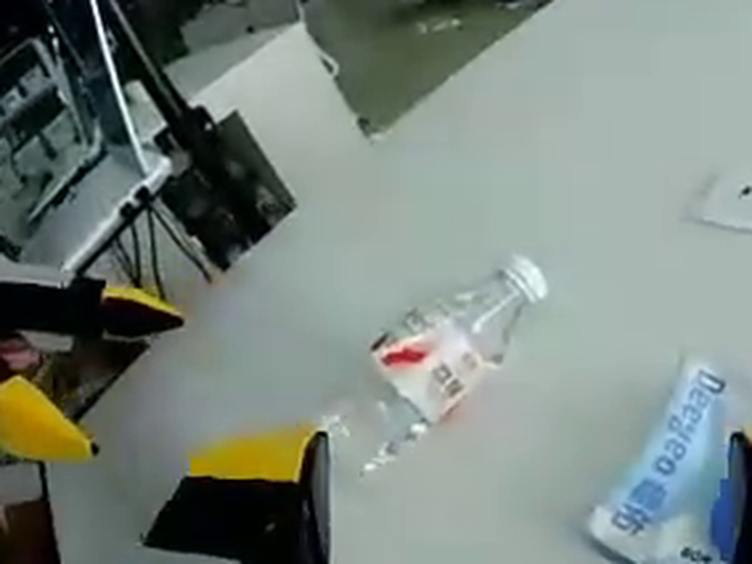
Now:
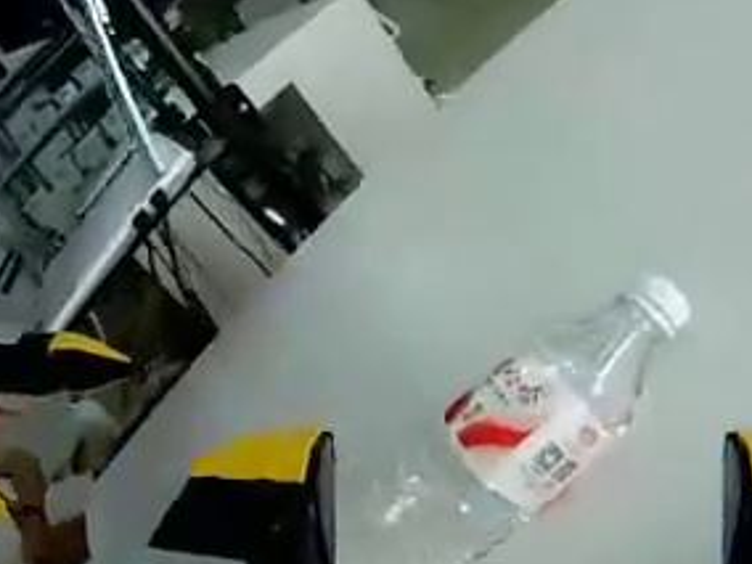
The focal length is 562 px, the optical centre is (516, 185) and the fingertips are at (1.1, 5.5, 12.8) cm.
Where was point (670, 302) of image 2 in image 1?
[531, 277]
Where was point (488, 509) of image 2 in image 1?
[400, 415]
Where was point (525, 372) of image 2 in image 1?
[427, 317]
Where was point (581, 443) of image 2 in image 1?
[464, 366]
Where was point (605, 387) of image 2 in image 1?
[482, 328]
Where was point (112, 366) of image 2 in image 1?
[160, 318]
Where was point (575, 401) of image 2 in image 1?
[461, 337]
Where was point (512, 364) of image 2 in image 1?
[418, 312]
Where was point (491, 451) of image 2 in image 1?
[402, 366]
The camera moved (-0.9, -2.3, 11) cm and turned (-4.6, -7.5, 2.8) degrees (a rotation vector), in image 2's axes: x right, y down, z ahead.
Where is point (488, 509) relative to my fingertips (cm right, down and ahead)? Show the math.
Match in image 1: (400, 415)
Lens distortion: too large to triangulate
Depth ≈ 20.3 cm
Right of the camera ≈ -1.2 cm
Down from the camera ≈ 13.4 cm
Offset = (right, down, depth) − fingertips = (-1.2, 13.4, 20.3) − (1.1, 5.5, 12.8) = (-2.3, 7.9, 7.5) cm
Between the fingers? no
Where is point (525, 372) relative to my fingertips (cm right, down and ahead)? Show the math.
Match in image 1: (427, 317)
Lens distortion: small
With the camera's turn undone = (427, 317) rotated by (4.6, 7.5, -2.8) degrees = (507, 271)
Shift in y = 271 − 372 = -101 px
Pixels from centre = 271 − 185 = 86 px
Depth = (focal length × move down − pixels from centre × move ahead) / shift = (562 × (-2.3) − 86 × 11) / (-101) = (-1292.6 − 946) / (-101) = -2238.6 / (-101) = 22.2 cm
Right of the camera ≈ 0.4 cm
Down from the camera ≈ 7.7 cm
Offset = (right, down, depth) − fingertips = (0.4, 7.7, 22.2) − (1.1, 5.5, 12.8) = (-0.7, 2.2, 9.4) cm
Between the fingers? no
